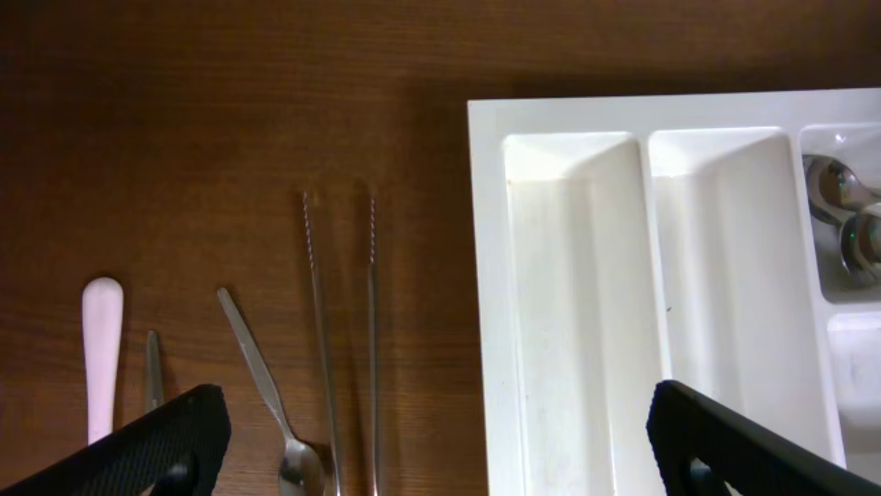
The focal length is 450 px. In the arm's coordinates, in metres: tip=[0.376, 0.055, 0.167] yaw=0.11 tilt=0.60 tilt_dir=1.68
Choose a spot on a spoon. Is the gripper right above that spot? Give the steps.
Spoon: at (298, 463)
Going straight down, the gripper lands at: (438, 347)
Offset right in the image ≈ -0.081 m
Offset up in the image ≈ -0.068 m
Image right, in the arm's axes = (cos(yaw), sin(yaw)) = (cos(0.11), sin(0.11)) = (0.994, 0.110)
Image up, in the arm's axes = (-sin(yaw), cos(yaw)) = (-0.110, 0.994)
Move = offset right × image right + offset up × image up = -0.081 × (0.994, 0.110) + (-0.068) × (-0.110, 0.994) = (-0.073, -0.077) m
Target = tip + move = (0.376, 0.055) + (-0.073, -0.077) = (0.303, -0.022) m
Length of the move = √((-0.073)² + (-0.077)²) = 0.106 m
Lined up (within 0.02 m)? 0.106 ≥ 0.02, so no
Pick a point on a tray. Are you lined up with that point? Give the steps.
Tray: at (658, 273)
Going straight down, the gripper lands at: (438, 347)
Offset right in the image ≈ 0.112 m
Offset up in the image ≈ 0.041 m
Image right, in the arm's axes = (cos(yaw), sin(yaw)) = (cos(0.11), sin(0.11)) = (0.994, 0.110)
Image up, in the arm's axes = (-sin(yaw), cos(yaw)) = (-0.110, 0.994)
Move = offset right × image right + offset up × image up = 0.112 × (0.994, 0.110) + 0.041 × (-0.110, 0.994) = (0.107, 0.053) m
Target = tip + move = (0.376, 0.055) + (0.107, 0.053) = (0.483, 0.108) m
Length of the move = √(0.107² + 0.053²) = 0.119 m
Lined up (within 0.02 m)? 0.119 ≥ 0.02, so no
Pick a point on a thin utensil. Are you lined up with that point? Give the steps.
Thin utensil: at (313, 263)
Going straight down, the gripper lands at: (438, 347)
Offset right in the image ≈ -0.077 m
Offset up in the image ≈ 0.049 m
Image right, in the arm's axes = (cos(yaw), sin(yaw)) = (cos(0.11), sin(0.11)) = (0.994, 0.110)
Image up, in the arm's axes = (-sin(yaw), cos(yaw)) = (-0.110, 0.994)
Move = offset right × image right + offset up × image up = -0.077 × (0.994, 0.110) + 0.049 × (-0.110, 0.994) = (-0.082, 0.040) m
Target = tip + move = (0.376, 0.055) + (-0.082, 0.040) = (0.294, 0.095) m
Length of the move = √((-0.082)² + 0.040²) = 0.091 m
Lined up (within 0.02 m)? 0.091 ≥ 0.02, so no
